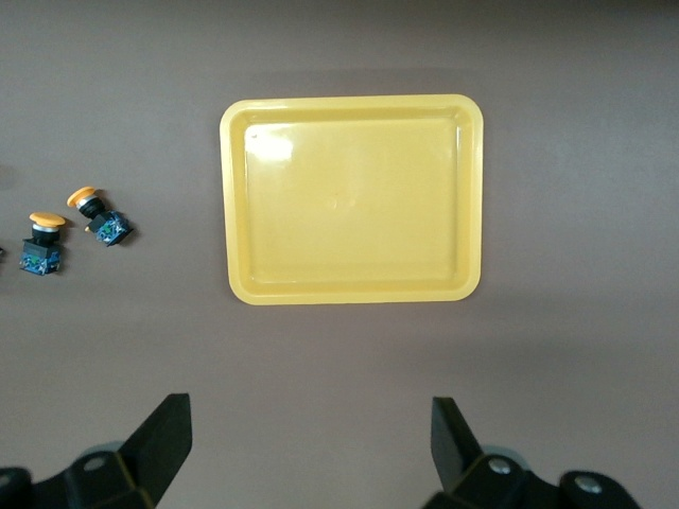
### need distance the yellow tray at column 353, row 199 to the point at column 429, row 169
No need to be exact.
The actual distance between the yellow tray at column 353, row 199 and the point at column 429, row 169 is close to 11 cm.

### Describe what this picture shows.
An empty yellow tray lies on a plain grey surface, with small push buttons with orange-yellow caps to its left and two black gripper fingers at the bottom edge.

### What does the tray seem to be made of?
Shiny plastic

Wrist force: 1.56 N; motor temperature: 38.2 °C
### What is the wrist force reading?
1.56 N

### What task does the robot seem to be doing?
It seems to be getting ready to pick up the small push buttons and put them in the tray.

